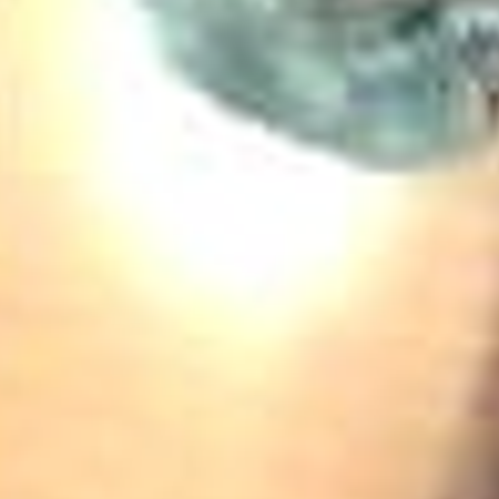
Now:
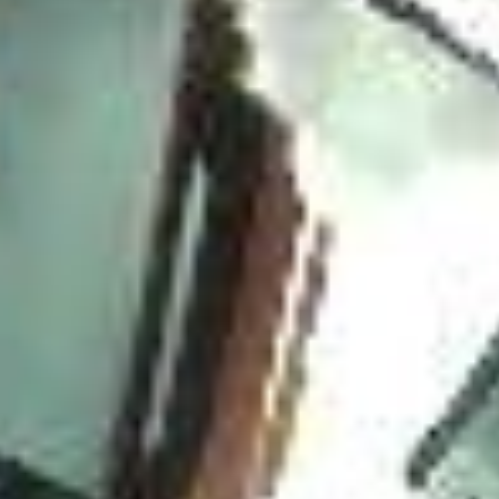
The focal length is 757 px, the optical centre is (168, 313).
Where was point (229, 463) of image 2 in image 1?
out of view
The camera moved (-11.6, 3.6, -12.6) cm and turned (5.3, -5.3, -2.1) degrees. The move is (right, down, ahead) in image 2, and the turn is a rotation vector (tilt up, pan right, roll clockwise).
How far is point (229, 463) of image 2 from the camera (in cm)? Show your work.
In image 1: out of view, so can't triangulate
Estimated depth ≈ 36.6 cm
